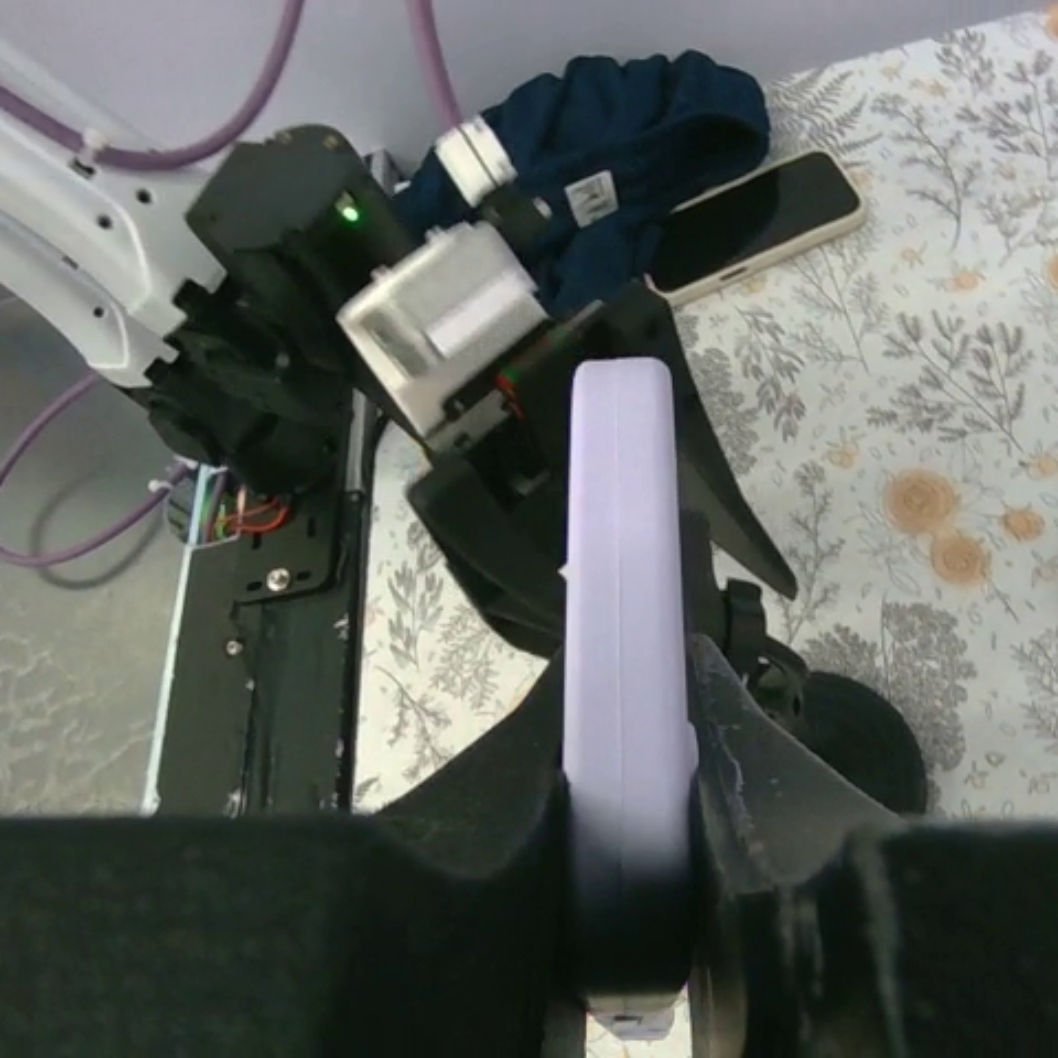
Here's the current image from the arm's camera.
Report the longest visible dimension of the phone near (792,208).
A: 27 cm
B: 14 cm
B
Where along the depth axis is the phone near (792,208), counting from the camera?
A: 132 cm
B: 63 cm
B
